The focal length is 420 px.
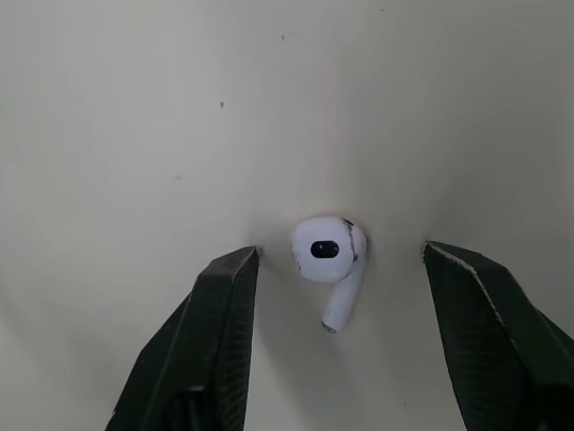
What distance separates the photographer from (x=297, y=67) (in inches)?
3.40

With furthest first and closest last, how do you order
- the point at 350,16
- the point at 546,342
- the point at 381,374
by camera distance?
1. the point at 381,374
2. the point at 350,16
3. the point at 546,342

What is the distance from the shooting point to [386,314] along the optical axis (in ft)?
0.336

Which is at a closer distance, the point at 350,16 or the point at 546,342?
the point at 546,342

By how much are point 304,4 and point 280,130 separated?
0.026m

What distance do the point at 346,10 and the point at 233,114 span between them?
32mm

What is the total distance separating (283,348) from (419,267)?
0.135 ft

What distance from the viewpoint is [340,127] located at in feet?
0.293

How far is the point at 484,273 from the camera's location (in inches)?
2.83

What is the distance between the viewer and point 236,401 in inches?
2.98

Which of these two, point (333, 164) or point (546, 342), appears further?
point (333, 164)

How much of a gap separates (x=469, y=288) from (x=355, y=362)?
0.045 metres

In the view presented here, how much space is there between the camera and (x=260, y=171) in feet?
0.311

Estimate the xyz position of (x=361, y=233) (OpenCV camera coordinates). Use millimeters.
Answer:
(17, 4, 95)

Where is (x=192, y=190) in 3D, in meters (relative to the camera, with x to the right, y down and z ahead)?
(-0.022, -0.006, 0.099)

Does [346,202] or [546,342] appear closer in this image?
[546,342]

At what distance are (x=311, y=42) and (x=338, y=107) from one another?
0.047 ft

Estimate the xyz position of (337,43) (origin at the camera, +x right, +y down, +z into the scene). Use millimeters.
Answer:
(10, -35, 84)

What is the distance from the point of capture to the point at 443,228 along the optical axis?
9.4 cm

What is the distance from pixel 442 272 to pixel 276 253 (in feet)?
0.126

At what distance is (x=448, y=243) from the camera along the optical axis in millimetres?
95

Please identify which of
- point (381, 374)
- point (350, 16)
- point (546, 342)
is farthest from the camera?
point (381, 374)

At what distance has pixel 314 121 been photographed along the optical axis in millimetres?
90
